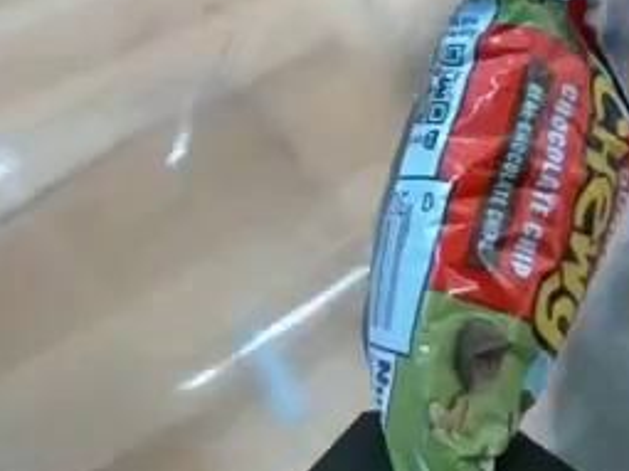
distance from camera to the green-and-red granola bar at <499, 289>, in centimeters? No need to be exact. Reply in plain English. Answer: The green-and-red granola bar at <499, 289> lies at roughly 9 centimeters from the camera.
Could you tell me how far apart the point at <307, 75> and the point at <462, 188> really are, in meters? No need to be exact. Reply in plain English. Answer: Measured point to point, the point at <307, 75> and the point at <462, 188> are 0.29 meters apart.
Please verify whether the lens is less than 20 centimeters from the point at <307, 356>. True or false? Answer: False.
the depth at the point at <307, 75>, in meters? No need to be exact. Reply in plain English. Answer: The camera sees the point at <307, 75> at a depth of 0.37 meters.
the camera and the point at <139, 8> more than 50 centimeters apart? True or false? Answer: False.
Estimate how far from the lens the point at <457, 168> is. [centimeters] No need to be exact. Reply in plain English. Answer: The point at <457, 168> sits 9 centimeters from the camera.
